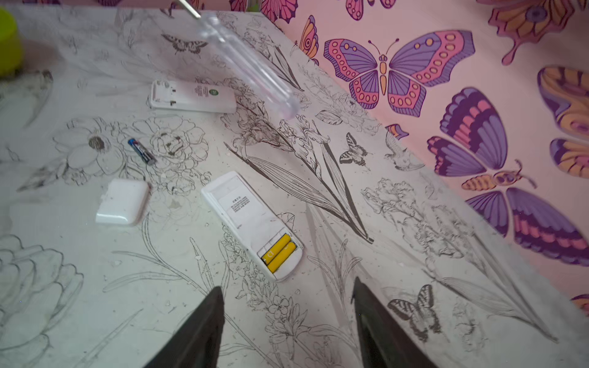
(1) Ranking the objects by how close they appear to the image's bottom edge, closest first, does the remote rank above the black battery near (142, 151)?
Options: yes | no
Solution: yes
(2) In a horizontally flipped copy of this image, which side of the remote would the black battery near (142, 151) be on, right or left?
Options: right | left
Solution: right
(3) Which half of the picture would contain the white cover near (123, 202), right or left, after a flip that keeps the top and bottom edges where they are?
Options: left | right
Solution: right
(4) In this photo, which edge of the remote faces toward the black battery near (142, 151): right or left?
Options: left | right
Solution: left
